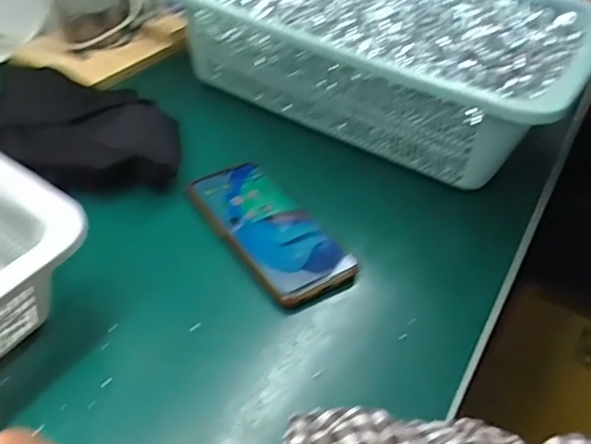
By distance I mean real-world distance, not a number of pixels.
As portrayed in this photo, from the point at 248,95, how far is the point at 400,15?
7.40 inches

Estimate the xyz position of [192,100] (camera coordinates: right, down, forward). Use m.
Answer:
(-0.127, -0.150, 0.695)

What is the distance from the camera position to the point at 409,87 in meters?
0.494

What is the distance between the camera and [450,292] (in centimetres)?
66.2

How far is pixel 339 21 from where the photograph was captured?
1.938 ft

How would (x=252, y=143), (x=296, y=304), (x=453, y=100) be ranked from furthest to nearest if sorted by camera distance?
1. (x=252, y=143)
2. (x=453, y=100)
3. (x=296, y=304)

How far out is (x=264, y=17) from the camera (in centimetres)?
61.0

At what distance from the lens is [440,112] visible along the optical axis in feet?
1.654

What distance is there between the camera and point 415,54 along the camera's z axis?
1.804 ft

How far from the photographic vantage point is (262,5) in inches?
24.62

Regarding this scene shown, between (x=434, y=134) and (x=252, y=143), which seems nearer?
(x=434, y=134)

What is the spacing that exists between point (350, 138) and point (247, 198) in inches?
5.92

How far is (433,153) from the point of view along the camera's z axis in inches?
21.57

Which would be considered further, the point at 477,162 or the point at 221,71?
the point at 221,71

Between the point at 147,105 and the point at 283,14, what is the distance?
7.08 inches

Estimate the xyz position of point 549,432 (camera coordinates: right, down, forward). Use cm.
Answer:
(77.4, 64.2, 177.7)

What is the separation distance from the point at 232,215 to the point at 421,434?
245 mm

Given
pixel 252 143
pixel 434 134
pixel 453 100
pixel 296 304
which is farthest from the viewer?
pixel 252 143

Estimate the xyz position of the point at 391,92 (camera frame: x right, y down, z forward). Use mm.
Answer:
(86, -116, 515)

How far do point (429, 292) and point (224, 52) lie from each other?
0.364 m

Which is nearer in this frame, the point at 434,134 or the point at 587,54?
the point at 434,134

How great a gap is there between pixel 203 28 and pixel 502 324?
1.283 meters

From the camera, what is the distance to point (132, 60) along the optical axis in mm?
699
